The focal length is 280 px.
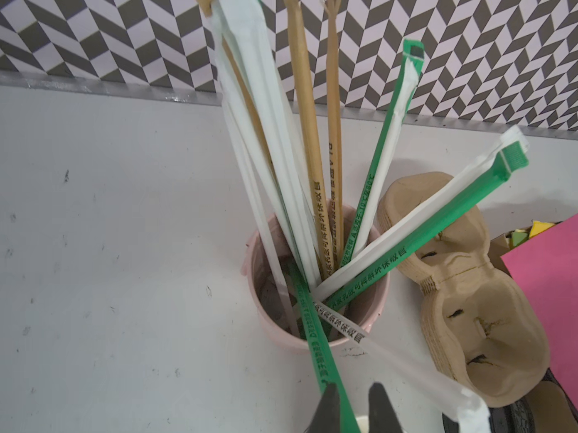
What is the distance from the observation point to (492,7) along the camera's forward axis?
0.958ft

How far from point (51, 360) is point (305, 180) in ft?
0.82

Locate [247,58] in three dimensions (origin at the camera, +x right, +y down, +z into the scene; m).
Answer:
(-0.015, -0.058, 0.122)

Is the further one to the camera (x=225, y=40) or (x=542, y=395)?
(x=542, y=395)

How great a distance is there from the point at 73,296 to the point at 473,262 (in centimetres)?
36.5

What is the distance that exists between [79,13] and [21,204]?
0.18 metres

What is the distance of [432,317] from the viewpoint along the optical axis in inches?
8.79

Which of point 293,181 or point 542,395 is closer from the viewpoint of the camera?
point 293,181

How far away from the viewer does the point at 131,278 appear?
28.9cm

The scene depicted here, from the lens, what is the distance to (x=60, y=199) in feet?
1.05

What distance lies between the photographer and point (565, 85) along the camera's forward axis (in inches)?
14.61

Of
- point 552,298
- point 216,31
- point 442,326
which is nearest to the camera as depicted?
point 216,31

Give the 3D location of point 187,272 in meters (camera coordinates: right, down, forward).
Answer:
(-0.094, 0.053, 0.293)

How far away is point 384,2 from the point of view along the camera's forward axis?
297 millimetres

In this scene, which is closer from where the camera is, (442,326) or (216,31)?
(216,31)

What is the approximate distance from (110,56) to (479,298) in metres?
0.46

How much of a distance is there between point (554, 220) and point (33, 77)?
26.88 inches

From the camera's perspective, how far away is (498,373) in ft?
0.69

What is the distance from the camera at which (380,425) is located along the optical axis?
64 mm

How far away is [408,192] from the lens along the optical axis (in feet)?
0.89

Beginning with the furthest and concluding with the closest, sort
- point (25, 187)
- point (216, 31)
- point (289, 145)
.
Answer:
point (25, 187) > point (289, 145) > point (216, 31)

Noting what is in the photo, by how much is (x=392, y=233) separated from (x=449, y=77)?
311mm

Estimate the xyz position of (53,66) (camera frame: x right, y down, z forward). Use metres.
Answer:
(-0.249, -0.151, 0.383)
